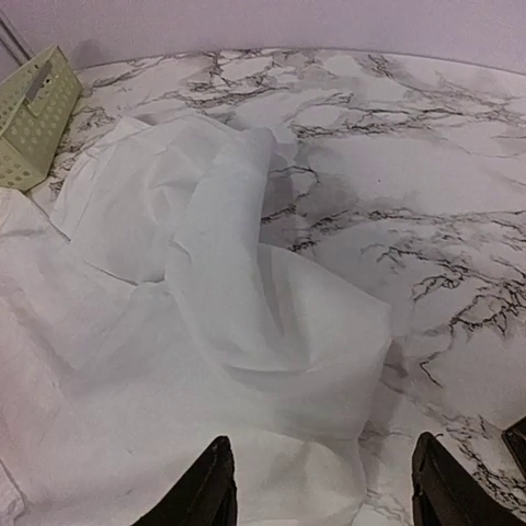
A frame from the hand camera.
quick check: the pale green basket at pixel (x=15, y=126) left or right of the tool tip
left

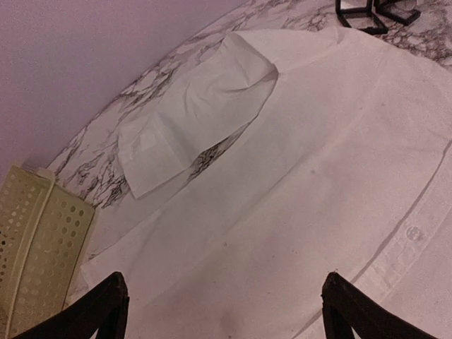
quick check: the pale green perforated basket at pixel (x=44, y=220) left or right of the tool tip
left

